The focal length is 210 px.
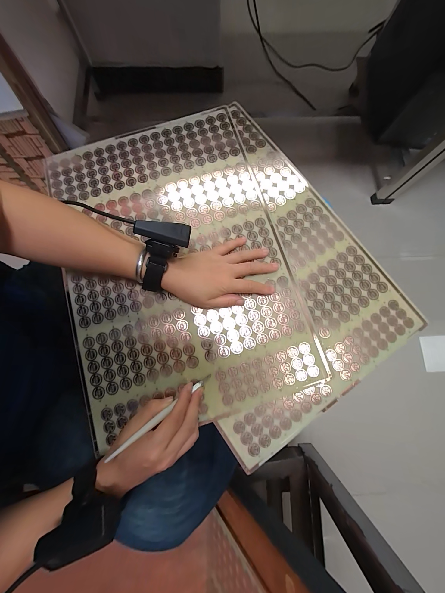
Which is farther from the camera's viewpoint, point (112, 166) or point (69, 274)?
point (112, 166)

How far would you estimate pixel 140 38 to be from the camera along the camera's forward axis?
76.4 centimetres

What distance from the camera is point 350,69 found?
3.153 feet

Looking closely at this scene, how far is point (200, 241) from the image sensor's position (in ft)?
1.177

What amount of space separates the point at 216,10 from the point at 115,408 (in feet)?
3.456

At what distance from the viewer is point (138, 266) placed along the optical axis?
29.1 centimetres

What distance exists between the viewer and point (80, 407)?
0.374 meters

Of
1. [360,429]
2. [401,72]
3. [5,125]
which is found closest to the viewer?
[5,125]

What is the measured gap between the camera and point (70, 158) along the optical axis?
15.23 inches

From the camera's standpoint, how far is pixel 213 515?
1.376 ft

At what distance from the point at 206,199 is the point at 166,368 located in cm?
28.7

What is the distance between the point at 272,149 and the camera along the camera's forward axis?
1.299ft

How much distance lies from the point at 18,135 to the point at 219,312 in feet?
1.929

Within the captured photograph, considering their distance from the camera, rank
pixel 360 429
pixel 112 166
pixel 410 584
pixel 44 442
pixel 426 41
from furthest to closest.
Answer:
pixel 360 429, pixel 426 41, pixel 112 166, pixel 44 442, pixel 410 584

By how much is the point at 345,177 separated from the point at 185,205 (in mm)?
873

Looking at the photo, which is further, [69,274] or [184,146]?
[184,146]

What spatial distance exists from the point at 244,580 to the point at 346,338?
393mm

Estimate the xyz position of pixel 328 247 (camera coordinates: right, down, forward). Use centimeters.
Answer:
(17.9, -8.2, 35.8)

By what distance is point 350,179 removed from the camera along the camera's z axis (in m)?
0.907

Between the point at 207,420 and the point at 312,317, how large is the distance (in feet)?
0.722

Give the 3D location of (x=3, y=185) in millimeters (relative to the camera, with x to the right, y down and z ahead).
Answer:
(-240, -121, 234)

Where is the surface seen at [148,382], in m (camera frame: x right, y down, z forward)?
(-0.110, 0.128, 0.317)
